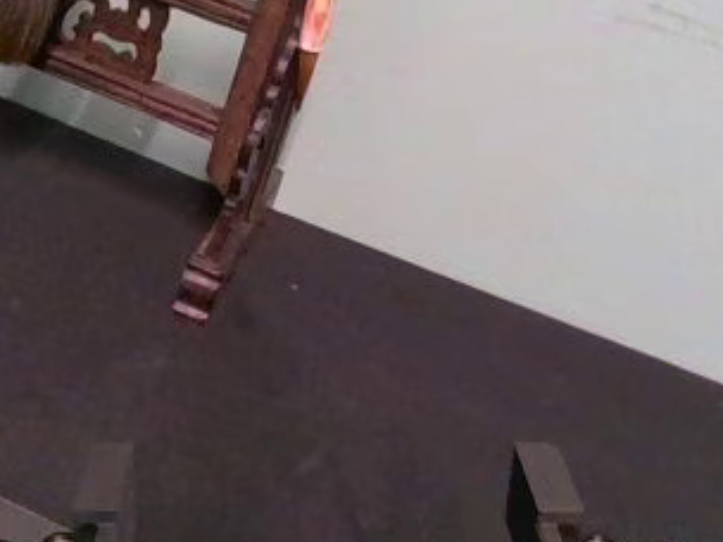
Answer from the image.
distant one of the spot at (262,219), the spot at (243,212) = the spot at (262,219)
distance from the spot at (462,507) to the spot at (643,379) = 13.2 cm
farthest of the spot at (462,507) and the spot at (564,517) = the spot at (462,507)
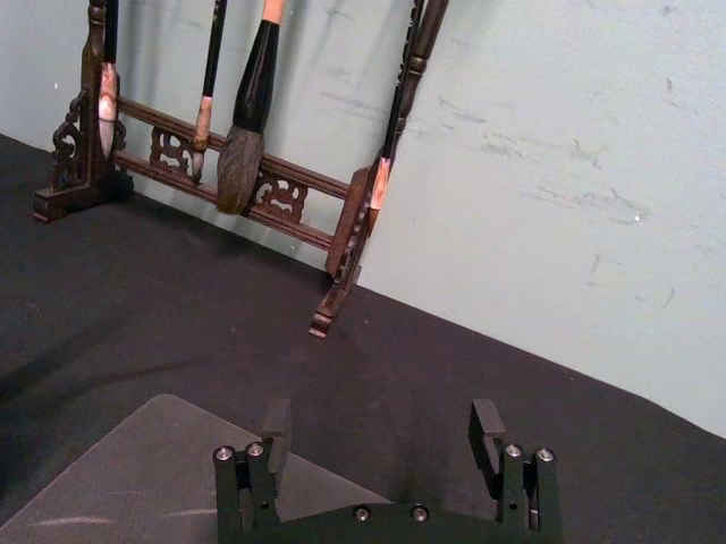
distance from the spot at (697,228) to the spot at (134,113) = 44.6 cm
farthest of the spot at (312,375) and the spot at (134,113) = the spot at (134,113)
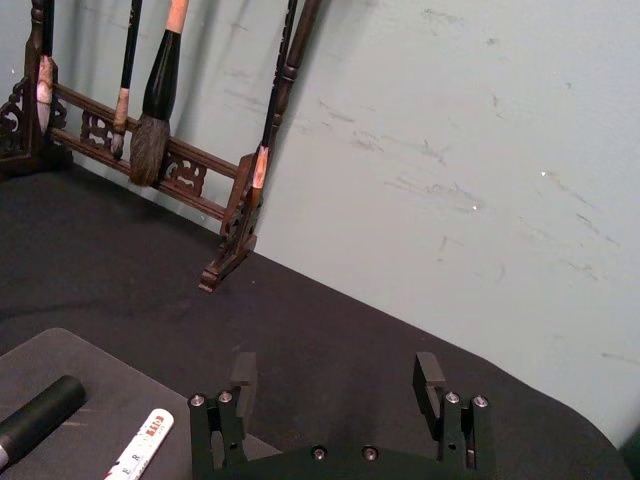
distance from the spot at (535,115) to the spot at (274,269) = 28.5 cm
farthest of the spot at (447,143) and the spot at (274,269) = the spot at (274,269)
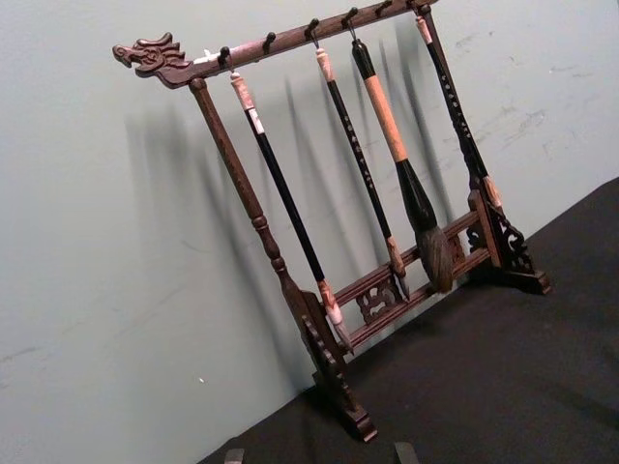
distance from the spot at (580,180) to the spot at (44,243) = 71.0 cm
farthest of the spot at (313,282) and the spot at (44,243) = the spot at (313,282)
